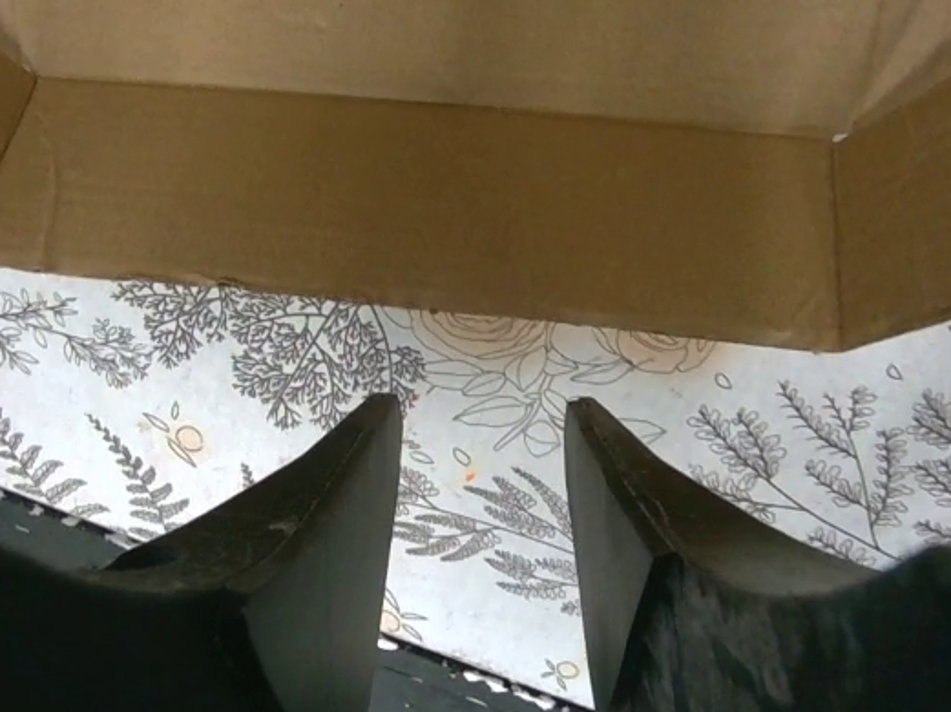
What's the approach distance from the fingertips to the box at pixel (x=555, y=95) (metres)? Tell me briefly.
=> 0.061 m forward.
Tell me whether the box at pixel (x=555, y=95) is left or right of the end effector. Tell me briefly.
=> The answer is right.
